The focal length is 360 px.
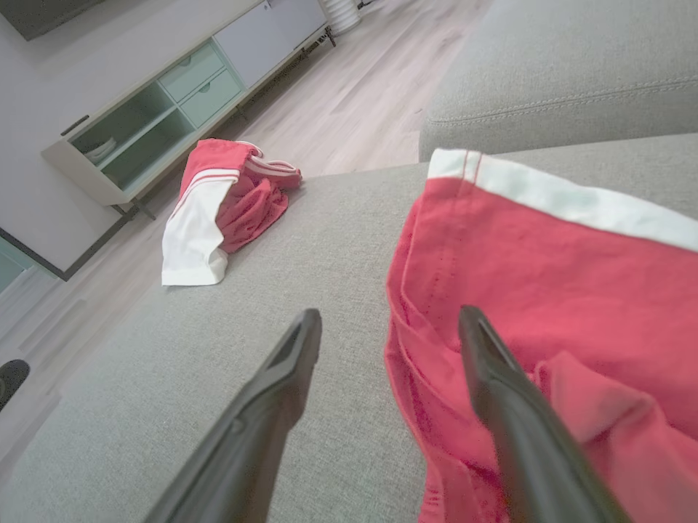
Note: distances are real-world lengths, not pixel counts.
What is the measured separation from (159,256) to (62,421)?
135.6 centimetres

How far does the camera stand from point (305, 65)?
2918 millimetres

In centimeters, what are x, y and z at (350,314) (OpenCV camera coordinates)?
(0.1, 3.5, 23.8)

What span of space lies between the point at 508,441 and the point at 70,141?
2160 mm

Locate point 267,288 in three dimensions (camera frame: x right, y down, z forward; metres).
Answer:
(-0.069, 0.024, 0.314)

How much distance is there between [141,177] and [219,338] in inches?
79.30

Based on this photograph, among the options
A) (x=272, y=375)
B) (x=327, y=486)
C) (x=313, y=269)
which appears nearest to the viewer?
(x=272, y=375)

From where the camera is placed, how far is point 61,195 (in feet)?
6.529

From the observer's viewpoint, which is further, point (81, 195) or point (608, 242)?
point (81, 195)

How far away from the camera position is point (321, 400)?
0.202 metres

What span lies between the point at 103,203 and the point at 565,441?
2454 mm

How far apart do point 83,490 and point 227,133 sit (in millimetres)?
2559

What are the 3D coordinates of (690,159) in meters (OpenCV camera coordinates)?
(0.209, -0.064, 0.200)

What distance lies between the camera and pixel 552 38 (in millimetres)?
428

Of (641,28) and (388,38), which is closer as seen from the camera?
(641,28)

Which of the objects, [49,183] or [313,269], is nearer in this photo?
[313,269]

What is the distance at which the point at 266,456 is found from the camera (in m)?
0.068

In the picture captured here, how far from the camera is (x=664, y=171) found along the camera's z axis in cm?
20.0

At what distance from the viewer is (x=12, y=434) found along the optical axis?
1191mm

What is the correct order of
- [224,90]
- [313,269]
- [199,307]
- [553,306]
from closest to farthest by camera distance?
[553,306], [313,269], [199,307], [224,90]

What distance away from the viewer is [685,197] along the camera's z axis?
17.7 centimetres

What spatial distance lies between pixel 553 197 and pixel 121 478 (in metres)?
0.324

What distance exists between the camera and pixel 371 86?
181.9 centimetres
